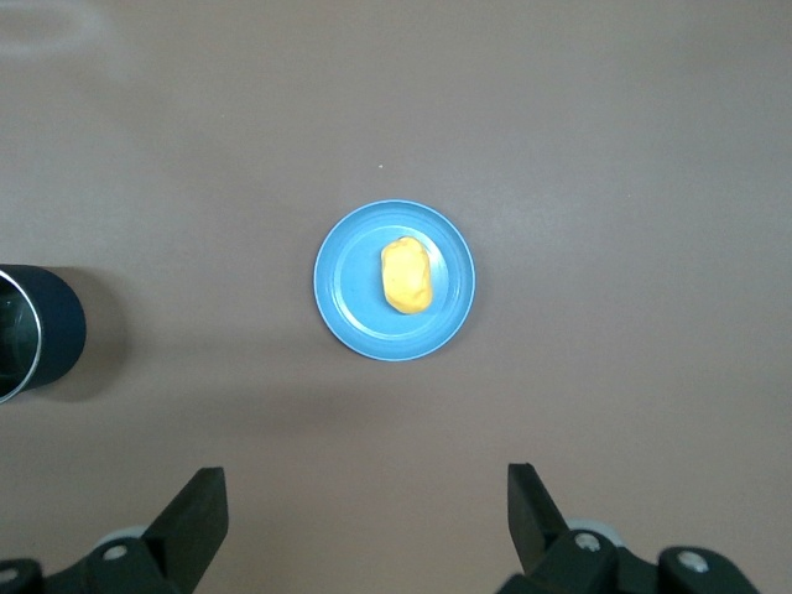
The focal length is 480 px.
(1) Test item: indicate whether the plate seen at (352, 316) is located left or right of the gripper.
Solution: Left
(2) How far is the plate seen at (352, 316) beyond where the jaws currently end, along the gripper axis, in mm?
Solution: 443 mm
